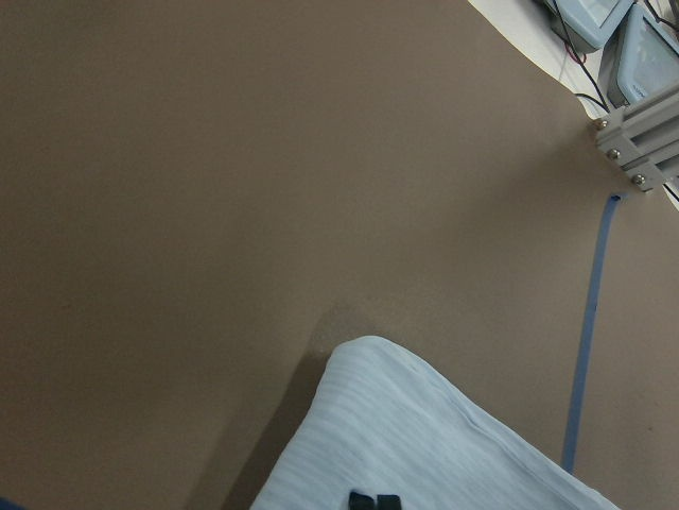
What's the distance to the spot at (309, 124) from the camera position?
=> 26.5 cm.
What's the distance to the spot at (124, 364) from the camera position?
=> 18.7 cm.
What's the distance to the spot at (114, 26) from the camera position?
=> 22.6 cm.
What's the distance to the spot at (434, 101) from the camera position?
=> 32.2 cm.
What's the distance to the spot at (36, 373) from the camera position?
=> 17.2 cm.
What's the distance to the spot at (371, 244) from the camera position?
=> 26.2 cm.
